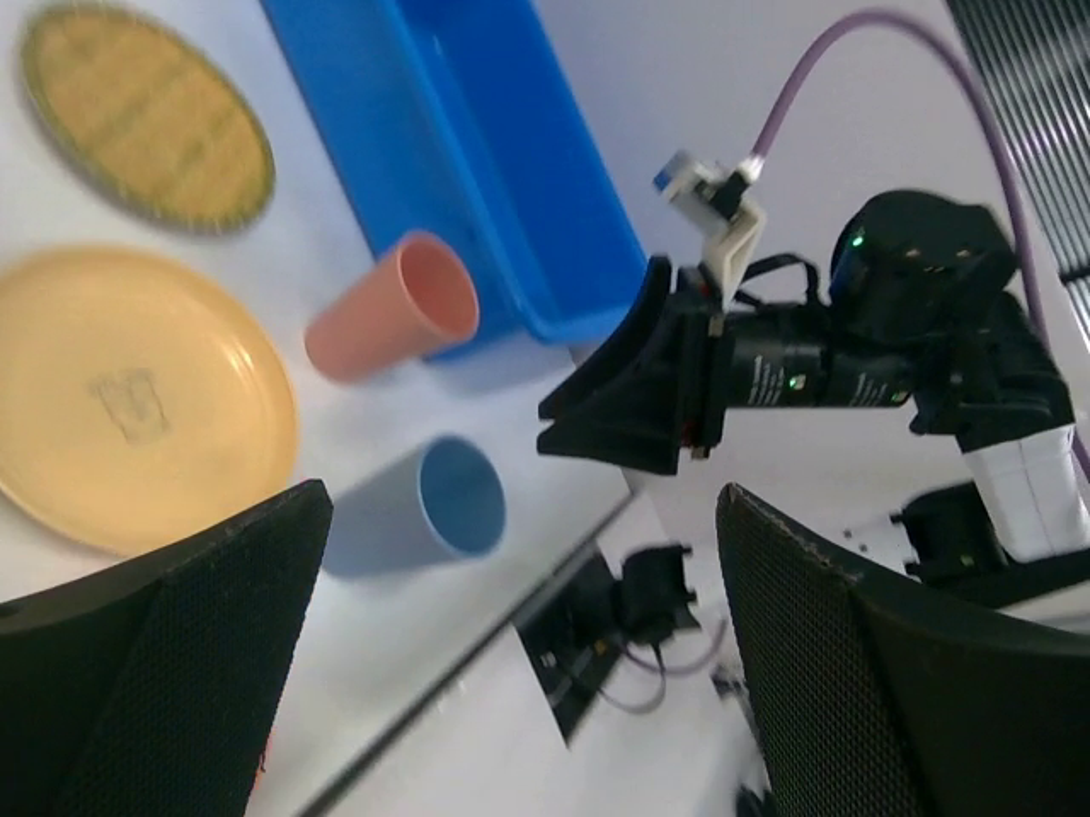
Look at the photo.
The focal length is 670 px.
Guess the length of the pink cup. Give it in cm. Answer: 13.9
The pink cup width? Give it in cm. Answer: 7.2
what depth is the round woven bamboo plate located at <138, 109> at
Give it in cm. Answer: 48.0
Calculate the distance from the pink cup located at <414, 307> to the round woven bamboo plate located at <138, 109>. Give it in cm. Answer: 25.0
